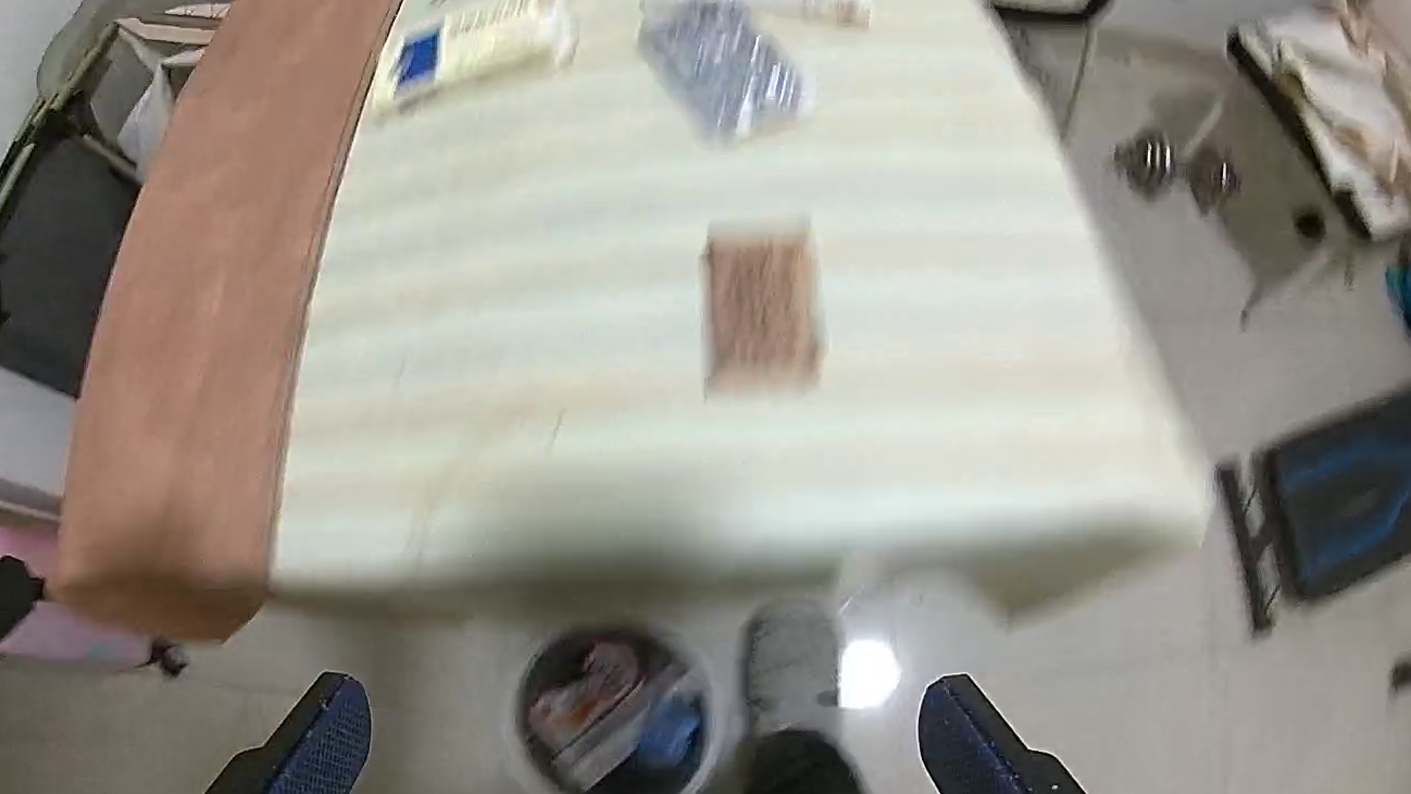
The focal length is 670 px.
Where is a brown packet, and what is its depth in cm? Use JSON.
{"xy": [760, 305], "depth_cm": 29.4}
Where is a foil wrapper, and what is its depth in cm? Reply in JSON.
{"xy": [724, 66], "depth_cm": 33.0}
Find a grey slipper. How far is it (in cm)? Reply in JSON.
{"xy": [793, 648], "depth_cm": 90.8}
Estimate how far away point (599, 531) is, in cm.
28.6
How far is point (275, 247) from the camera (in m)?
0.37
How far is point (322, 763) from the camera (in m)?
0.09
